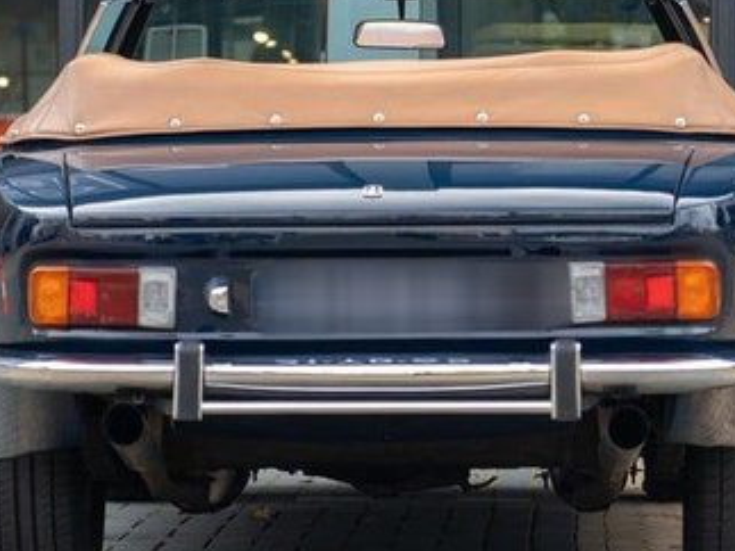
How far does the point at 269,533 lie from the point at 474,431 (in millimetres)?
2310

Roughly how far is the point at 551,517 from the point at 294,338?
279 centimetres

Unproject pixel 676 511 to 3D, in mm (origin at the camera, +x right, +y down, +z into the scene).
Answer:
(998, 758, 8672)

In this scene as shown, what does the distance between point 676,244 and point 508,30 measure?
1913mm

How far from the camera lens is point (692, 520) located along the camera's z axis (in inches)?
266

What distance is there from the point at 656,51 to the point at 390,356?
1.42m

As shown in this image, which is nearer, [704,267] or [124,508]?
[704,267]

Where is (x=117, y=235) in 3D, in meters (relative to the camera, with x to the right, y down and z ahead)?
(-0.55, -0.09, 5.90)

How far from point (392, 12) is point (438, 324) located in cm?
194

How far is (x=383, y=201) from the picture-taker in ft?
19.3

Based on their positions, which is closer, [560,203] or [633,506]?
[560,203]

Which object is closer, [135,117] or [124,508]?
[135,117]

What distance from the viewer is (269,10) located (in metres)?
7.66

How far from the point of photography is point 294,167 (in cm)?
602

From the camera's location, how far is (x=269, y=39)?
7.59 meters

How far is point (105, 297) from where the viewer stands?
232 inches

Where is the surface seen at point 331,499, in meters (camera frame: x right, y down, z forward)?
(-0.12, 0.75, 9.06)

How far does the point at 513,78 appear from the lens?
21.0 ft

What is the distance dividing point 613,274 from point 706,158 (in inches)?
17.7

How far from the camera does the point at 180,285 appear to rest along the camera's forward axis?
232 inches

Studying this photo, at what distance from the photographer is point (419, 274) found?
5887mm
